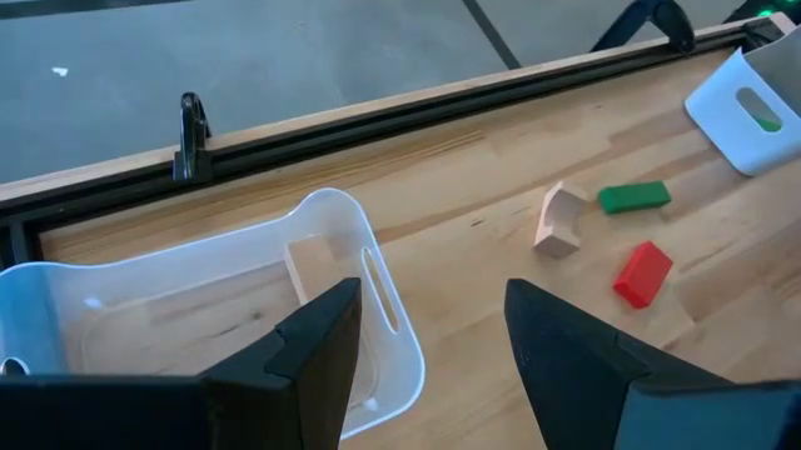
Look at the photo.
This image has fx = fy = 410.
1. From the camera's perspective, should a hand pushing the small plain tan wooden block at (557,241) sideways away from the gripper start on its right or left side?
left
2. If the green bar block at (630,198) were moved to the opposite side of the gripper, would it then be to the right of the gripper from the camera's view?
no
